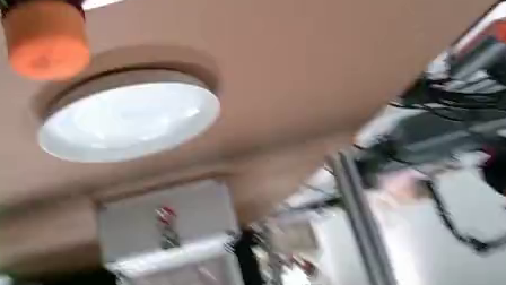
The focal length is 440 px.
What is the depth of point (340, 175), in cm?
88.9
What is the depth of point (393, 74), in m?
0.558
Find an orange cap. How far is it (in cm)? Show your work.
Location: (45, 35)
Edge pixels: (7, 45), (85, 34)
Size in pixels = sqrt((85 - 7)**2 + (45 - 34)**2) = 79 px
Real size ~ 2.6 cm
Depth = focal length * real size / size in pixels = 440 * 2.6 / 79 = 14.5 cm
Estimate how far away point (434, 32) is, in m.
0.470
